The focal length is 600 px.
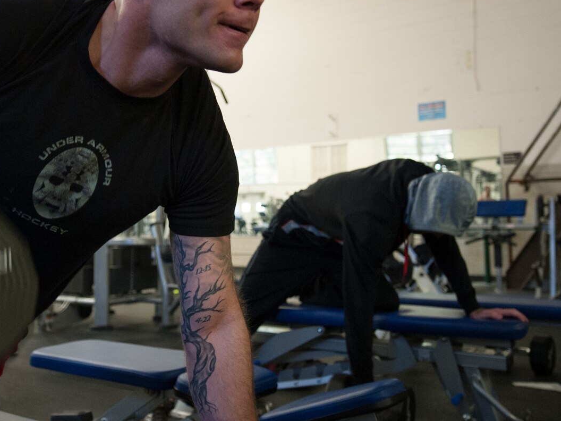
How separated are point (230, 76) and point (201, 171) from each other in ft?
26.0

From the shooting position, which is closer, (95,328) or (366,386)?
(366,386)

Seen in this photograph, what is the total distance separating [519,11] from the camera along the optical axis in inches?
264

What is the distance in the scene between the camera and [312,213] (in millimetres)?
2617

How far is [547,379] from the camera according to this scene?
3340 mm

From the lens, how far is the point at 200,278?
1025 millimetres

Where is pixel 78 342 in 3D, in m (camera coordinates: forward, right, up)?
(2.04, -0.70, -0.46)

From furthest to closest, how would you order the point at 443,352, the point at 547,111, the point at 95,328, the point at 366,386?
the point at 547,111 > the point at 95,328 > the point at 443,352 > the point at 366,386

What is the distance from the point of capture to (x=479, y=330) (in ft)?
7.68

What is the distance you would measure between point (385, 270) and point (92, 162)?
326 centimetres

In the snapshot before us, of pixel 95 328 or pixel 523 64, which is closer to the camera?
pixel 95 328

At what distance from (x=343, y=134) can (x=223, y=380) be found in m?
6.97

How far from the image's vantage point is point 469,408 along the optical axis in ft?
7.79

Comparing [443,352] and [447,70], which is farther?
[447,70]

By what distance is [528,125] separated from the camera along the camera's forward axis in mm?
6700

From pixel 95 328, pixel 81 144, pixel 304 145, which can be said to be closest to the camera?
pixel 81 144

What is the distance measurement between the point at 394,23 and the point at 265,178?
103 inches

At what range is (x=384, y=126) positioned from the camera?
746 cm

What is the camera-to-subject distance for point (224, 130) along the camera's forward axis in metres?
1.11

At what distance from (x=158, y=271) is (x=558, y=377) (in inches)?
123

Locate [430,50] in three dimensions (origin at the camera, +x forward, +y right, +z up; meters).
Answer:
(7.15, 1.73, 1.87)

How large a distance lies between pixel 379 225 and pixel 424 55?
5433 millimetres

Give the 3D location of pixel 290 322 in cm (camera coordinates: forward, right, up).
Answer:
(272, 4, -50)
